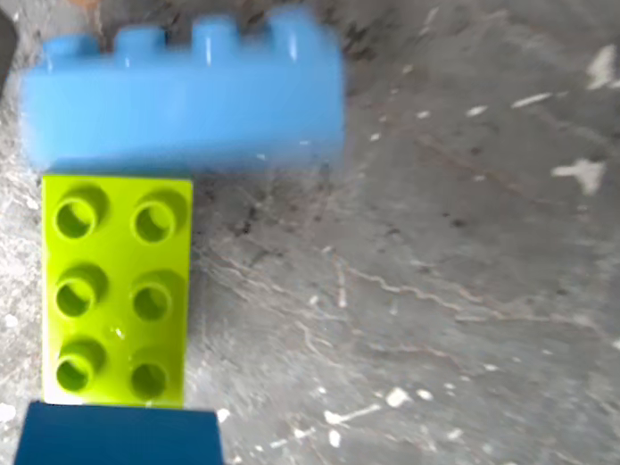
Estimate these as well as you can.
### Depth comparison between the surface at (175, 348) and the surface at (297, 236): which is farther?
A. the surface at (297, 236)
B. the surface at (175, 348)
A. the surface at (297, 236)

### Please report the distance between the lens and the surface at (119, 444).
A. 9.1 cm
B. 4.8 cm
A. 9.1 cm

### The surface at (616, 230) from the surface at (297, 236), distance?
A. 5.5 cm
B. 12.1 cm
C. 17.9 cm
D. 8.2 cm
D. 8.2 cm

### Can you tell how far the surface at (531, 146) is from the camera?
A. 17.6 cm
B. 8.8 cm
A. 17.6 cm

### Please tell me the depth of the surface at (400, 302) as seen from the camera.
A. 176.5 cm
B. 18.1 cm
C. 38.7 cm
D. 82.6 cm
B. 18.1 cm

